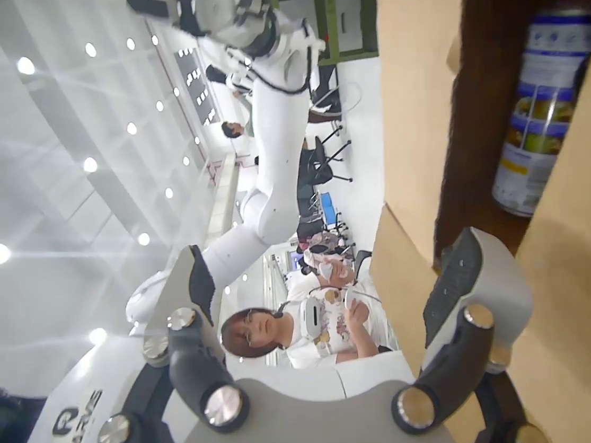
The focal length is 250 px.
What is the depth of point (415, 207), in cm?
21.9
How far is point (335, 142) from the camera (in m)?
3.493
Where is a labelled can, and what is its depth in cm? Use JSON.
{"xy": [562, 37], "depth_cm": 13.1}
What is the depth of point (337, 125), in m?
3.346
